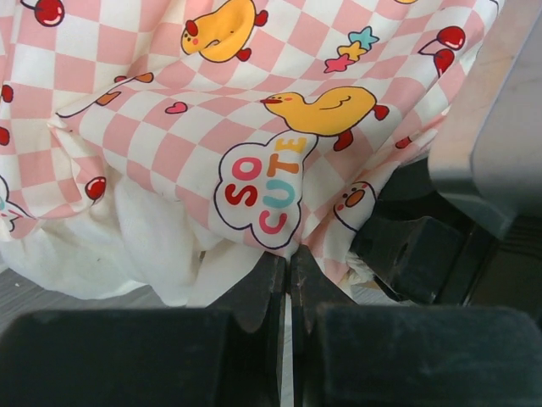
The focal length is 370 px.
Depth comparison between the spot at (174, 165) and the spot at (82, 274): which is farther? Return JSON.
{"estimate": "spot at (82, 274)"}

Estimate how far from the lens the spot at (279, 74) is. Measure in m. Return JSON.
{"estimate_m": 0.176}

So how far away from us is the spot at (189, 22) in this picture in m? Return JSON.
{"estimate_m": 0.178}

